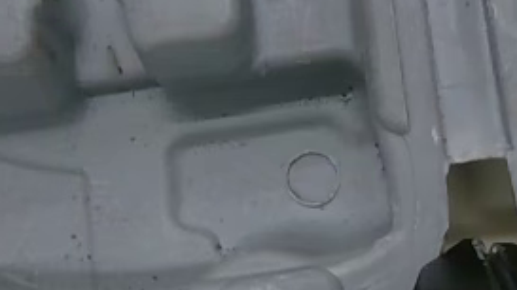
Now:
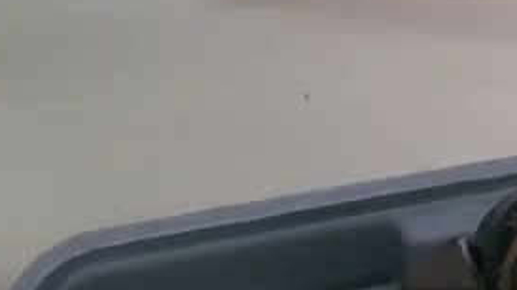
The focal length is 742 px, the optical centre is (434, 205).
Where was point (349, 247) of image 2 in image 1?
out of view
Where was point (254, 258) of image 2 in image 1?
out of view
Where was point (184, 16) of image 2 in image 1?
out of view
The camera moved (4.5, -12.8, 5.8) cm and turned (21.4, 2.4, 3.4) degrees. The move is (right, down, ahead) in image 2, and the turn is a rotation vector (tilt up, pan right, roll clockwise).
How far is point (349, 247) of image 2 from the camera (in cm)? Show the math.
Match in image 1: out of view, so can't triangulate
Depth: about 12.0 cm
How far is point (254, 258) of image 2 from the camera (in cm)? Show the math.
Match in image 1: out of view, so can't triangulate
Depth: about 11.8 cm
